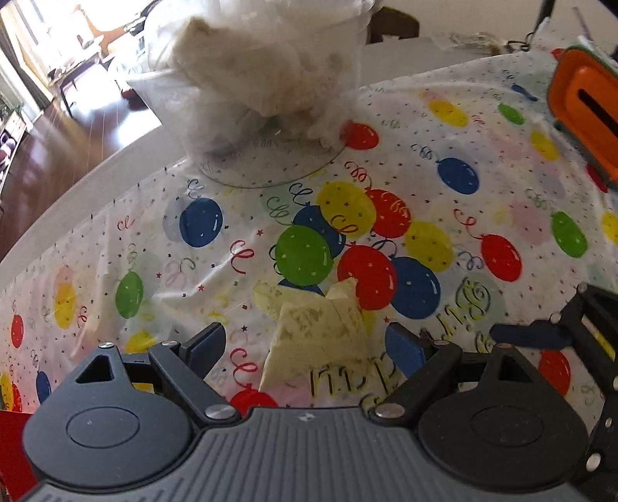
Operator: what's the real distance the balloon tablecloth near (455, 182) to the spot at (394, 77)
Robot: ~189 mm
Operator: Guess how far the spot at (394, 72) is from the lens.
Robot: ~327 mm
Operator: If you stretched a string from the spot at (175, 212) straight to the spot at (228, 146), how long would it be?
Robot: ~81 mm
Operator: I'd like the distance from the camera to the pale yellow snack packet.
Robot: ~155 mm
